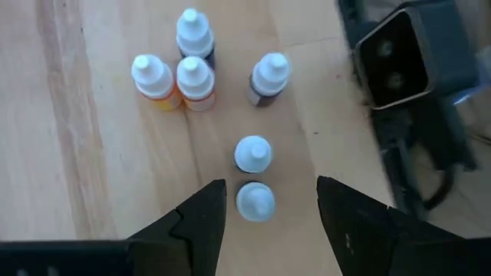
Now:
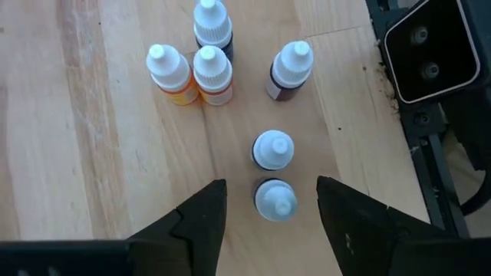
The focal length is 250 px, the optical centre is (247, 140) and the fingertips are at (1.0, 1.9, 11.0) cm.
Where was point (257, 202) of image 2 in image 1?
[239, 203]
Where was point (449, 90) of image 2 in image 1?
[409, 98]
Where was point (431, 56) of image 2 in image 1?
[394, 68]
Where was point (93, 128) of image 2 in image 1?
[76, 133]
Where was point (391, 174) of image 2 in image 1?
[364, 175]
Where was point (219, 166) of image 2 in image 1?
[202, 169]
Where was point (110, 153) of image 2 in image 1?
[93, 158]
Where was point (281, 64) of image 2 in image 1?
[259, 74]
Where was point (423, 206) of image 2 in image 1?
[394, 204]
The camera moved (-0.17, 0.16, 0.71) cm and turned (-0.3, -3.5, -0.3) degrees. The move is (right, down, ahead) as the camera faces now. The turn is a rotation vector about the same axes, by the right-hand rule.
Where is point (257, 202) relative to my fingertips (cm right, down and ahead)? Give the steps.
Same point in image 1: (239, 203)
Lens distortion: small
Corrected for the turn = (239, 203) rotated by (0.3, 3.5, 0.3) degrees = (254, 202)
Parallax in x = 254 − 257 = -3 px, too small to triangulate
Depth ≈ 10.3 cm
Right of the camera = (x − centre x) × depth ÷ focal length = (257 − 247) × 10.3 ÷ 250 = 0.4 cm
Down from the camera = (y − centre y) × depth ÷ focal length = (202 − 140) × 10.3 ÷ 250 = 2.6 cm
From the fingertips = (right, down, depth) − fingertips = (0.4, 2.6, 10.3) − (1.0, 1.9, 11.0) = (-0.6, 0.7, -0.7) cm
Between the fingers? yes
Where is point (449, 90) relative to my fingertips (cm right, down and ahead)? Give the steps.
Same point in image 1: (409, 98)
Lens distortion: small
Corrected for the turn = (409, 98) rotated by (0.3, 3.5, 0.3) degrees = (432, 96)
Parallax in x = 432 − 449 = -17 px
Pixels from centre = 432 − 247 = 185 px
Depth = (focal length × move right − pixels from centre × move ahead) ÷ parallax = (250 × (-0.17) − 185 × 0.71) ÷ (-17) = (-42.5 − 131.35) ÷ (-17) = -173.85 ÷ (-17) = 10.2 cm
Right of the camera ≈ 8.4 cm
Down from the camera ≈ -2.1 cm
From the fingertips = (right, down, depth) − fingertips = (8.4, -2.1, 10.2) − (1.0, 1.9, 11.0) = (7.4, -4.0, -0.8) cm
Between the fingers? no
